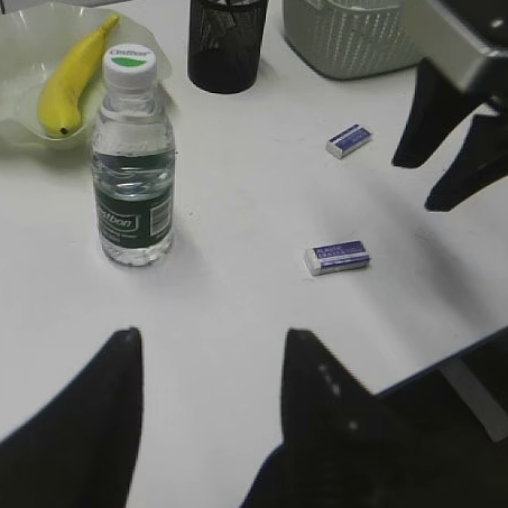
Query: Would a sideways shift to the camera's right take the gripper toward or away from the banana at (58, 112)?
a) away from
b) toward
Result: a)
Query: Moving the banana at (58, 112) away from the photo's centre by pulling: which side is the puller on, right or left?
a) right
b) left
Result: b)
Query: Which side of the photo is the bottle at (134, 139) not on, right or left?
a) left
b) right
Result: b)
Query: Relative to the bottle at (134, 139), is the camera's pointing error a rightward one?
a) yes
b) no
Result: a)
